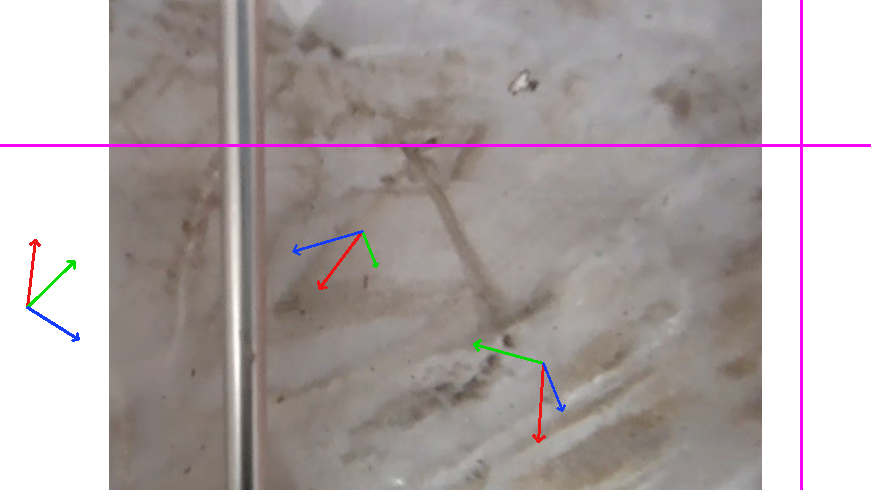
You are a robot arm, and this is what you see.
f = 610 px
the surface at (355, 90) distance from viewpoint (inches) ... 3.6
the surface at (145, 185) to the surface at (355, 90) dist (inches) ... 1.3
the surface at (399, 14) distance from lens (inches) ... 3.6
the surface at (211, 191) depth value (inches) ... 3.3
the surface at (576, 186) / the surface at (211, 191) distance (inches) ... 2.2
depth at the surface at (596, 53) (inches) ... 4.1
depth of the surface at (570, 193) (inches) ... 4.2
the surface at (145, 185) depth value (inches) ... 3.1
